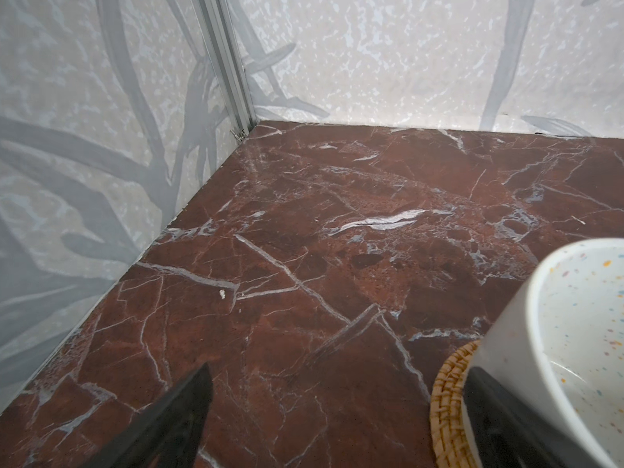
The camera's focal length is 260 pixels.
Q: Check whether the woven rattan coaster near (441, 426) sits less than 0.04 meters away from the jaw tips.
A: no
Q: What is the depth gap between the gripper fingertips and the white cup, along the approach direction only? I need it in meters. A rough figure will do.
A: 0.03 meters
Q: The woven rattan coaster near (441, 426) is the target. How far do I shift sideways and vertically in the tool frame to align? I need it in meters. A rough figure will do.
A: 0.06 meters to the right, then 0.07 meters down
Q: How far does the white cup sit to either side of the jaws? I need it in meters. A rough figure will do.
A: 0.13 meters to the right
